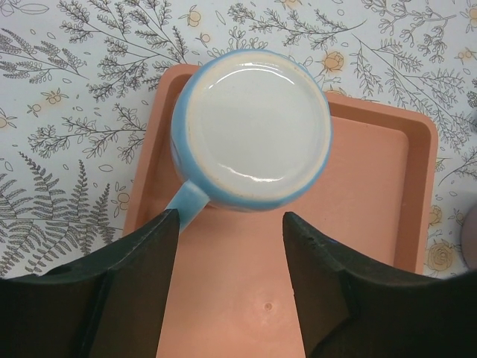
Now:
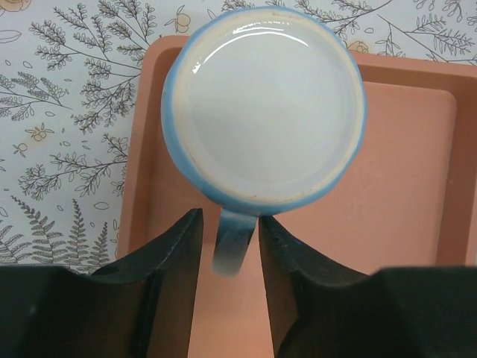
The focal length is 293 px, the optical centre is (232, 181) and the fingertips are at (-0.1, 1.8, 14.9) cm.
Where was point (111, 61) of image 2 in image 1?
[128, 42]
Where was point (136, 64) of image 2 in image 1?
[151, 47]
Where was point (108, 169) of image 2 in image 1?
[116, 135]
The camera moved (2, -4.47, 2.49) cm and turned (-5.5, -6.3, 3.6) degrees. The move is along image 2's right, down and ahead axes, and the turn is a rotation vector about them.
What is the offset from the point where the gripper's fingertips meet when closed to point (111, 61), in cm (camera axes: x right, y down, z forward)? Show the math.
In image 1: (128, 42)
Lens distortion: small
Without the rotation = (128, 42) rotated by (5.5, 6.3, -3.6) degrees = (149, 17)
Shift in y = 17 - 61 = -44 px
Pixels from centre = 17 - 181 = -164 px
Depth = (focal length * move down - pixels from centre * move ahead) / shift = (293 * (-4.47) - (-164) * 2.49) / (-44) = (-1309.71 - (-408.36)) / (-44) = -901.35 / (-44) = 20.5 cm
Right of the camera ~ -8.6 cm
Down from the camera ~ -8.5 cm
Offset = (right, down, depth) - fingertips = (-8.6, -8.5, 20.5) - (-0.1, 1.8, 14.9) = (-8.5, -10.3, 5.6) cm
Between the fingers? no
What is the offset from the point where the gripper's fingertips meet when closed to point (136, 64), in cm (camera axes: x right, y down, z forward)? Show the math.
In image 1: (151, 47)
Lens distortion: small
Without the rotation = (151, 47) rotated by (5.5, 6.3, -3.6) degrees = (172, 20)
Shift in y = 20 - 64 = -44 px
Pixels from centre = 20 - 181 = -161 px
Depth = (focal length * move down - pixels from centre * move ahead) / shift = (293 * (-4.47) - (-161) * 2.49) / (-44) = (-1309.71 - (-400.89)) / (-44) = -908.82 / (-44) = 20.7 cm
Right of the camera = (x - centre x) * depth / focal length = (136 - 232) * 20.7 / 293 = -6.8 cm
Down from the camera = (y - centre y) * depth / focal length = (64 - 181) * 20.7 / 293 = -8.3 cm
Offset = (right, down, depth) - fingertips = (-6.8, -8.3, 20.7) - (-0.1, 1.8, 14.9) = (-6.7, -10.1, 5.8) cm
Between the fingers? no
